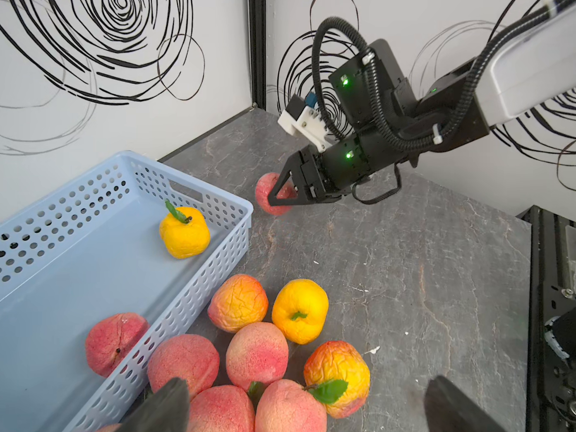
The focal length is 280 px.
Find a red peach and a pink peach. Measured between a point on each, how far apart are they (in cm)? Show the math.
Red peach: pixel (113, 336), depth ~ 29.6 cm
Pink peach: pixel (185, 357), depth ~ 28.1 cm
Difference in the image plane ~ 8.5 cm
Depth difference = 29.6 - 28.1 = 1.5 cm
Total distance = sqrt(difference in the image plane**2 + depth difference**2) = sqrt(8.5**2 + 1.5**2) = 8.6 cm
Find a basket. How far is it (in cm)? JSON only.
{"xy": [8, 397], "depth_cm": 29.7}
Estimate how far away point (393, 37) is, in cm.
56.6
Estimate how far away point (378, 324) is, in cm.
39.7
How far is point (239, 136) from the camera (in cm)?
66.7
